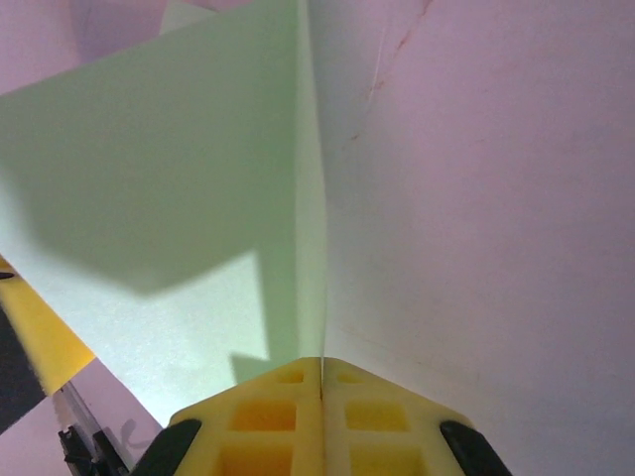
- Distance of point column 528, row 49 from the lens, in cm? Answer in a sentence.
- Point column 528, row 49 sits 6.0 centimeters from the camera.
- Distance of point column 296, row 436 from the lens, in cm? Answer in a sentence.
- Point column 296, row 436 sits 6.0 centimeters from the camera.
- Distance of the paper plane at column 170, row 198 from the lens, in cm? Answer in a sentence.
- The paper plane at column 170, row 198 sits 10.1 centimeters from the camera.
